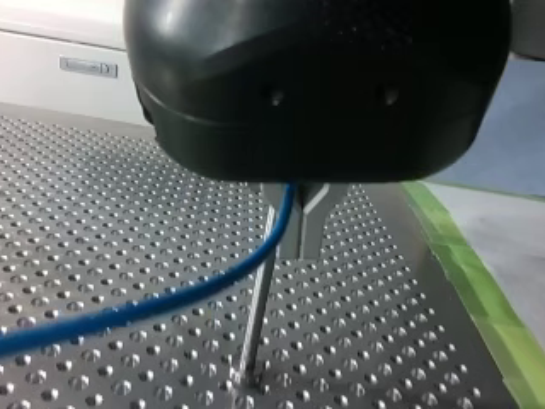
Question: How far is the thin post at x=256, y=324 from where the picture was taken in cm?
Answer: Roughly 25.4 cm from the viewpoint.

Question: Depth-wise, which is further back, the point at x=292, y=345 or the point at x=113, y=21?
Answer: It would be the point at x=113, y=21.

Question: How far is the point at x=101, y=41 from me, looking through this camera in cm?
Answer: Approximately 107.6 cm.

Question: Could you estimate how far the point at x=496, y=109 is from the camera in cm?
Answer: Around 95.5 cm.

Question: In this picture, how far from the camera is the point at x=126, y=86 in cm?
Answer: Depth: 110.9 cm.

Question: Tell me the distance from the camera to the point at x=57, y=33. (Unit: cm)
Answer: It's about 106.3 cm away.

